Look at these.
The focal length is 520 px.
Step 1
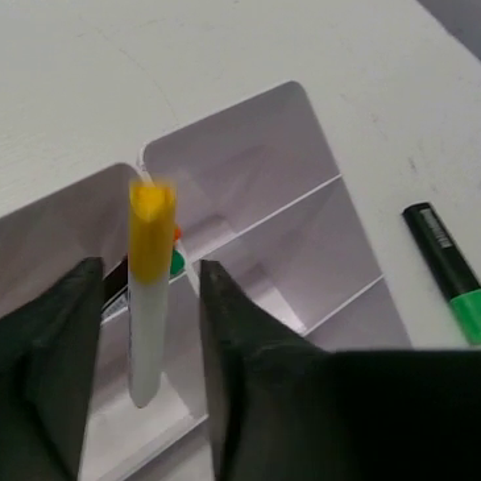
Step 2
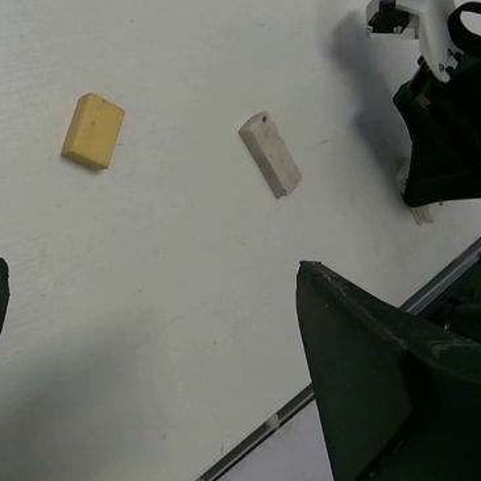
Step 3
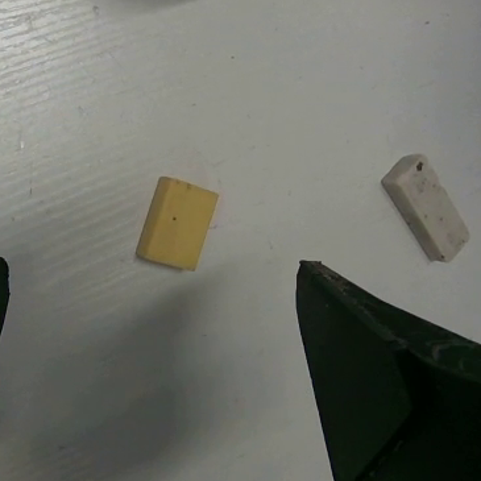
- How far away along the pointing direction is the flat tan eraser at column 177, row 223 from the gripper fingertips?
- 40 millimetres
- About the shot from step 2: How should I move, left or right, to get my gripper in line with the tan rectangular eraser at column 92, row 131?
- left
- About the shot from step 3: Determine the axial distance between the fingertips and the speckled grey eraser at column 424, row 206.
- 76 millimetres
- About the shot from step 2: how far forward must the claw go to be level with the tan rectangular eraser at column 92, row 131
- 110 millimetres
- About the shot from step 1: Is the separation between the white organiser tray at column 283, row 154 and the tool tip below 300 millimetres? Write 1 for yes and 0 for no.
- 1
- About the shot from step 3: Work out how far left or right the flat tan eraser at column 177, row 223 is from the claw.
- 9 millimetres to the right
